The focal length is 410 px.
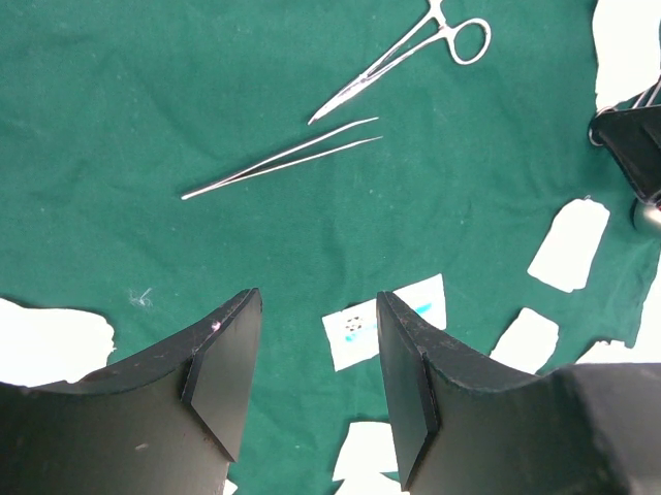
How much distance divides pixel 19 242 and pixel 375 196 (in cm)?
19.9

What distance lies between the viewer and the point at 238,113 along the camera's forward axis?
218mm

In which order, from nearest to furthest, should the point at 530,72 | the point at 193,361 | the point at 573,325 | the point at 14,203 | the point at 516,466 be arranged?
the point at 516,466 → the point at 193,361 → the point at 14,203 → the point at 530,72 → the point at 573,325

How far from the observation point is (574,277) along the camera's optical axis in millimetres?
333

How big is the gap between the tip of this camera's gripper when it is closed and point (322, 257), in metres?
0.114

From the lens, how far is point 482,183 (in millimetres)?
279

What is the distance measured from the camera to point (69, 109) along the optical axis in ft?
0.637

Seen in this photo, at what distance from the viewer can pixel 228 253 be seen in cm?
24.2

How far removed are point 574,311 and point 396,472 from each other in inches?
8.27

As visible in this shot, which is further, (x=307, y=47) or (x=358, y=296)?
(x=358, y=296)

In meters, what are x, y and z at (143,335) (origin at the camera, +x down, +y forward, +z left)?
(0.050, 0.243, 0.115)

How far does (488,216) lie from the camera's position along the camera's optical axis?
11.40 inches

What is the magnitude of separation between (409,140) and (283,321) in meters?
0.142

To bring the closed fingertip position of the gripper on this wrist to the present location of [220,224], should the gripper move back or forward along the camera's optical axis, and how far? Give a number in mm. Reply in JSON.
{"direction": "forward", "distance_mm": 86}

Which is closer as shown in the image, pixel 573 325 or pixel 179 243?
pixel 179 243

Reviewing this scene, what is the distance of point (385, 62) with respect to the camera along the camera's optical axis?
231 millimetres

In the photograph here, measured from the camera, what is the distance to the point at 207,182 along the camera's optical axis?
0.225 meters

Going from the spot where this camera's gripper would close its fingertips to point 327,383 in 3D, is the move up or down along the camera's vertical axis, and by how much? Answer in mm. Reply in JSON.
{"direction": "down", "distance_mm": 80}

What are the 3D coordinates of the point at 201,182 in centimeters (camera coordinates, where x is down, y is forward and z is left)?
(-4.0, 22.4, 7.3)

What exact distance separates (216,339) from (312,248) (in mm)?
164

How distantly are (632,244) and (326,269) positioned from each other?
27.3cm

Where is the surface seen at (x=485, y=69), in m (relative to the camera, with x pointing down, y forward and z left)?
(-0.115, 0.251, -0.095)

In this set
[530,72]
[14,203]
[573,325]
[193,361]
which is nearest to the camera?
[193,361]

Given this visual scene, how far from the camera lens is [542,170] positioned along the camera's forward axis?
290 millimetres

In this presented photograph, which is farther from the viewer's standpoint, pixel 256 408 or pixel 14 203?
pixel 256 408

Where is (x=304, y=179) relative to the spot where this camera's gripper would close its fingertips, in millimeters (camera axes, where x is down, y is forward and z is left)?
(-60, 92, 12)

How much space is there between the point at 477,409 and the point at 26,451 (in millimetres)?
49
